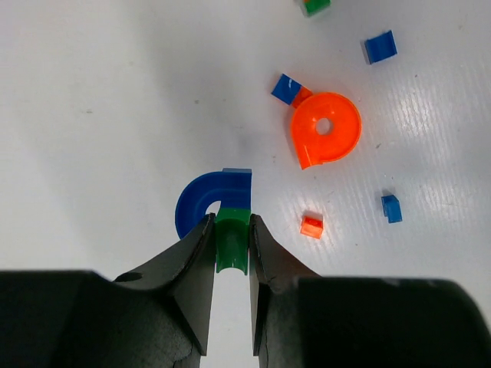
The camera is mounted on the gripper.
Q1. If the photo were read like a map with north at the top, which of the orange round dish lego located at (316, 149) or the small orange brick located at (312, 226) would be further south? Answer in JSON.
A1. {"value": "the small orange brick"}

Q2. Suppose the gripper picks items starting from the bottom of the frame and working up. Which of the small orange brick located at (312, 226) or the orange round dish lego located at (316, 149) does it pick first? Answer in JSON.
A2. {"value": "the small orange brick"}

